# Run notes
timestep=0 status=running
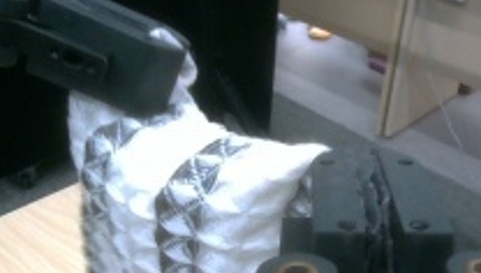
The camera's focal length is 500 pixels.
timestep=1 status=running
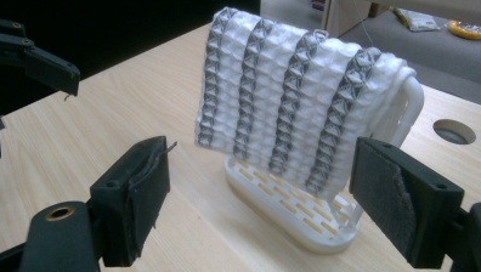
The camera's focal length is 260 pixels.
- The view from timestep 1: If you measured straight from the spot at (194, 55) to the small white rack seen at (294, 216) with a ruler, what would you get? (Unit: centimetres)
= 40
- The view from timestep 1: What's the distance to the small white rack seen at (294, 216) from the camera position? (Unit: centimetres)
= 27
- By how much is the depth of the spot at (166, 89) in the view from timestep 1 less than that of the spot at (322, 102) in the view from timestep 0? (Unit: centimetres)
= 159
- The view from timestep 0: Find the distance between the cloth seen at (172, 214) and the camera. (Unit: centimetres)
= 12
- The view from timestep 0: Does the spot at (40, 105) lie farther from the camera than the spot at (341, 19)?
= No
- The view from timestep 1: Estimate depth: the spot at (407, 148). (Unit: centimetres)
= 35
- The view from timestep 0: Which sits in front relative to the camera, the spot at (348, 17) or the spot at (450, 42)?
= spot at (450, 42)
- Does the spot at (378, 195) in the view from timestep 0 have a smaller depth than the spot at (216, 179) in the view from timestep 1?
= Yes
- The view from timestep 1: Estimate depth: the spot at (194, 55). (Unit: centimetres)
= 54
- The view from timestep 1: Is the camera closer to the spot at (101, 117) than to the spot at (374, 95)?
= No
